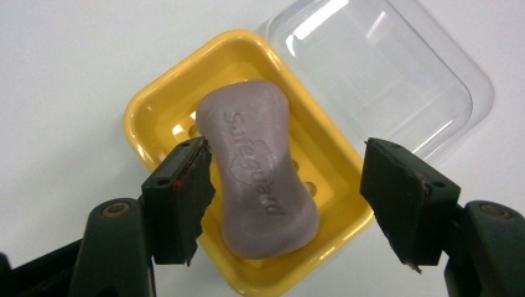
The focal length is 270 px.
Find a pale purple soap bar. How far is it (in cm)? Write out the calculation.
Pixel: (270, 218)
Edges: (238, 83), (277, 255)
Size in pixels = √((277 - 238)² + (255 - 83)²) = 176 px
Physical size ≈ 8.3 cm
Distance = focal length × physical size / size in pixels = 270 × 8.3 / 176 = 12.7 cm
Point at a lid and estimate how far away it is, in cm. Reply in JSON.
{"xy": [401, 89], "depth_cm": 17.8}
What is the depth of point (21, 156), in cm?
17.6
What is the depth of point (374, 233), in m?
0.169
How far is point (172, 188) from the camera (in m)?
0.069
